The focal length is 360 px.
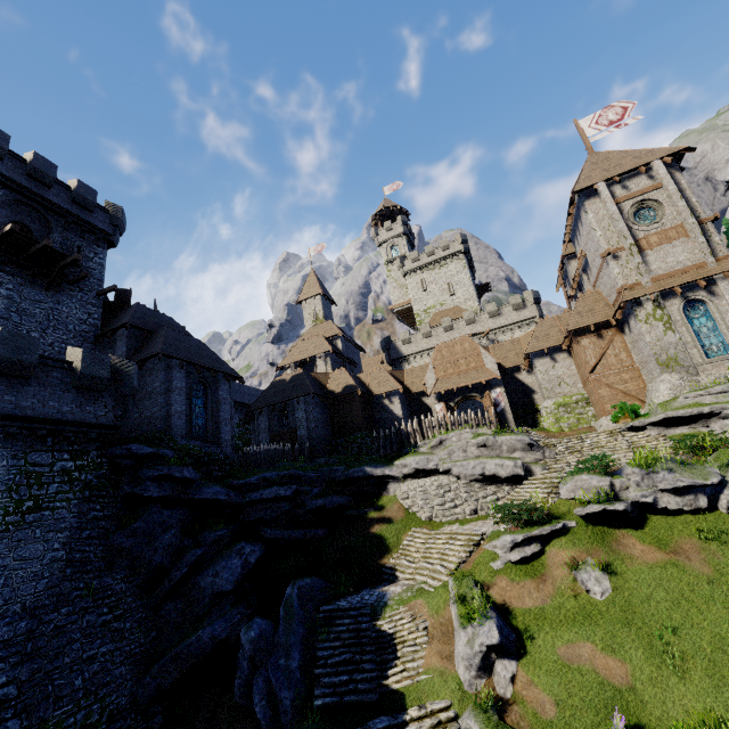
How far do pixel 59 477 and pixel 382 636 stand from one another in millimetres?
15144

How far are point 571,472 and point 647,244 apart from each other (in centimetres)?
1746

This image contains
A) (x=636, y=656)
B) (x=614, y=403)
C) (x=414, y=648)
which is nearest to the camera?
(x=636, y=656)

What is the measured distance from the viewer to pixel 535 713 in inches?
419

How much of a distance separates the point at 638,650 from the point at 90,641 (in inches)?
780

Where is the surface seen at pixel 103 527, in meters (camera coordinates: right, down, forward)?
(-11.88, 7.43, 16.56)

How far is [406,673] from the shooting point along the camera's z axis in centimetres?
1291

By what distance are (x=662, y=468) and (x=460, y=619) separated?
9.99 m

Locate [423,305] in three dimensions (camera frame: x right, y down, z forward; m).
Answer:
(9.31, -9.31, 57.84)

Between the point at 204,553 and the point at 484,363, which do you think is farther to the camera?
the point at 484,363

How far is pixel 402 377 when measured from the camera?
127 ft

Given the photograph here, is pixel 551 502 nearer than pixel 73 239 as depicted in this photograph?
Yes

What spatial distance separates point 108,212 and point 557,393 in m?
37.6

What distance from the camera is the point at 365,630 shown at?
1513cm

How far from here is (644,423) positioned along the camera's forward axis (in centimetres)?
2130

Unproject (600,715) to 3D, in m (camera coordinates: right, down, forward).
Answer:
(6.60, 9.81, 10.18)

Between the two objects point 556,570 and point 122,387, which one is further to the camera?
point 122,387

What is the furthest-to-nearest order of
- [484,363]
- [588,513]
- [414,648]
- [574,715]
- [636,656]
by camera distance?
[484,363]
[588,513]
[414,648]
[636,656]
[574,715]

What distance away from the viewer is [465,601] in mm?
14031

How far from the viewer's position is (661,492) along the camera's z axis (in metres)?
14.5

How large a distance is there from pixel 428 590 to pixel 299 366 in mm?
27143

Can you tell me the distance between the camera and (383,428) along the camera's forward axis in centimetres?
3431

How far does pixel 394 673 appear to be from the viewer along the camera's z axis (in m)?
13.1
